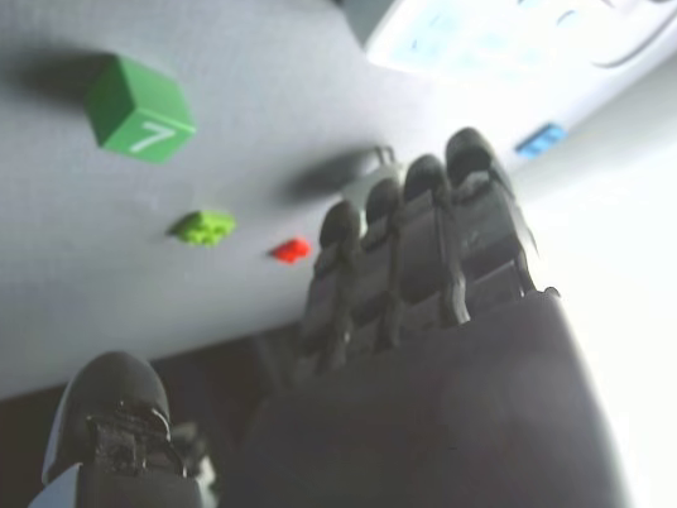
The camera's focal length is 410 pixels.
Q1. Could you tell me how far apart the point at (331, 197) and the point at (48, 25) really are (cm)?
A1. 24.9 centimeters

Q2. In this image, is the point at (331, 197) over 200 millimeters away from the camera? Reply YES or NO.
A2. YES

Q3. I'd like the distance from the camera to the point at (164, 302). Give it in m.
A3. 0.451 meters

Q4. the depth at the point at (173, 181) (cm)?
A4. 26.5 centimeters

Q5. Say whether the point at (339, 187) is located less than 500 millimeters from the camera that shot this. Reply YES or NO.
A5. YES

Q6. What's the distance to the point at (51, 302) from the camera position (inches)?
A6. 13.6 inches

